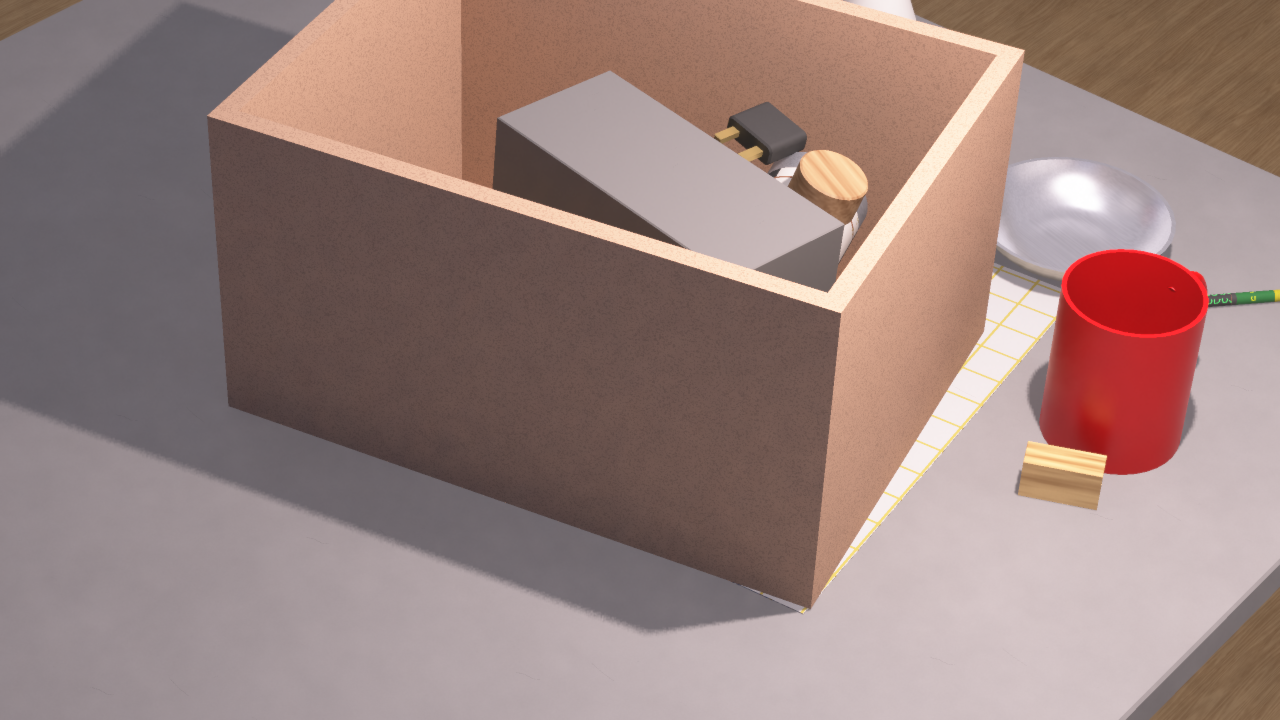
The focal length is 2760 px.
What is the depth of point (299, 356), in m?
1.695
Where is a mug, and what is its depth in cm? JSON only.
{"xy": [1120, 371], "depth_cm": 168.0}
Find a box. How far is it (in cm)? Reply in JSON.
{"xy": [661, 181], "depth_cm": 162.7}
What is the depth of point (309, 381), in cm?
170.3
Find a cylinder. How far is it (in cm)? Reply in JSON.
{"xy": [830, 183], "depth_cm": 167.6}
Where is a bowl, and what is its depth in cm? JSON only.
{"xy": [1078, 214], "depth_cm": 194.0}
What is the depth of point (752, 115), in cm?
173.7
